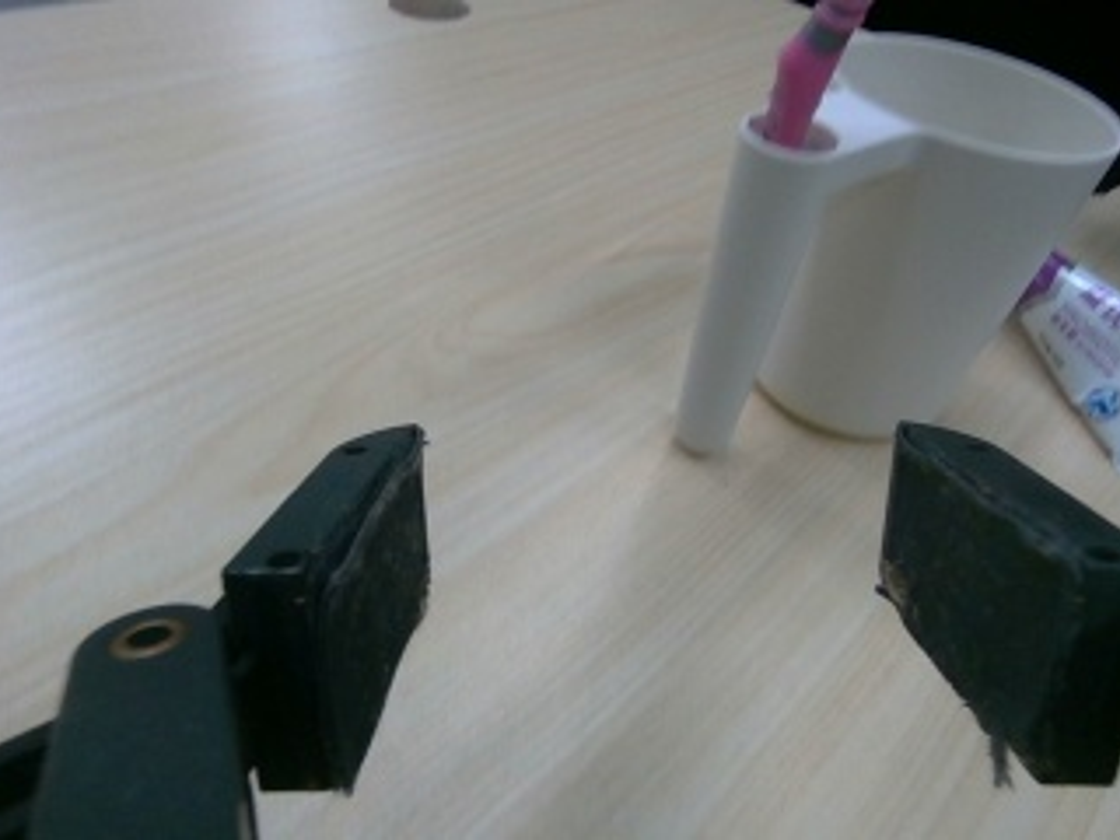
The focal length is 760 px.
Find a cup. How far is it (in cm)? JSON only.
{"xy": [890, 232], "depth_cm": 18.6}
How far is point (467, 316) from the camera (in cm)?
26.0
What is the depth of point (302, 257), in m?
0.27
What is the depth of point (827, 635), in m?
0.19
